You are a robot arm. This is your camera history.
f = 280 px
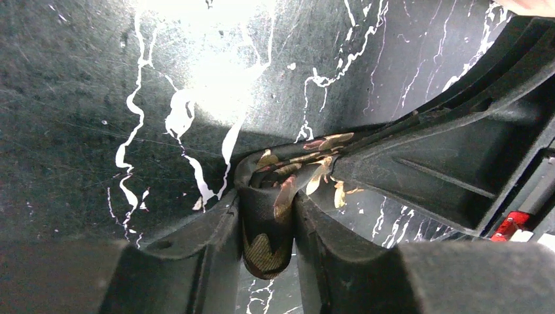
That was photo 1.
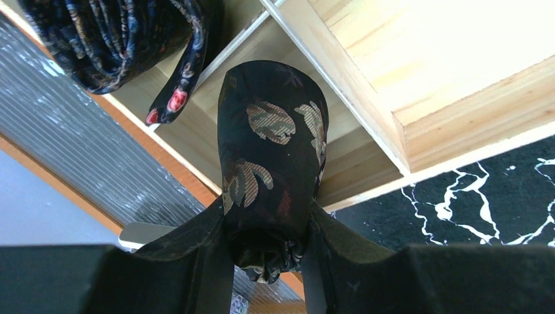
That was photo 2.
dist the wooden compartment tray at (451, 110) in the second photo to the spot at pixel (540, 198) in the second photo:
0.107 m
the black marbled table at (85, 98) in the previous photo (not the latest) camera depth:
0.097 m
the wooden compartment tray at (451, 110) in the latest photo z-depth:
0.160 m
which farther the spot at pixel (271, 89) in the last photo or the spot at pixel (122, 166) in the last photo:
The spot at pixel (122, 166) in the last photo
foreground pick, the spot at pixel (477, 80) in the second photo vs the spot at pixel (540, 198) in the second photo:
The spot at pixel (477, 80) in the second photo
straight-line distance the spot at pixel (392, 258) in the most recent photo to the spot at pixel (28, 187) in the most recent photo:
0.449 m
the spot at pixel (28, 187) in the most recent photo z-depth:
0.348 m
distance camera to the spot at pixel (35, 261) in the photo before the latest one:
0.032 m
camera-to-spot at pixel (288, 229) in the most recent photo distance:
0.089 m
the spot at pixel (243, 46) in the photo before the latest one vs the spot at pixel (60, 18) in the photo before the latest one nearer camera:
The spot at pixel (60, 18) in the photo before the latest one
